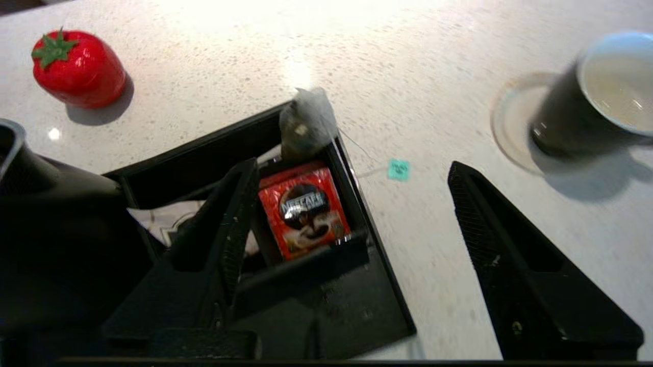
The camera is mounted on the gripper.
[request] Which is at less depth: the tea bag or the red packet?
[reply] the tea bag
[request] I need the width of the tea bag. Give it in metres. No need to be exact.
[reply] approx. 0.04m
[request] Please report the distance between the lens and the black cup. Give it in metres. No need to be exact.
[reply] approx. 0.27m
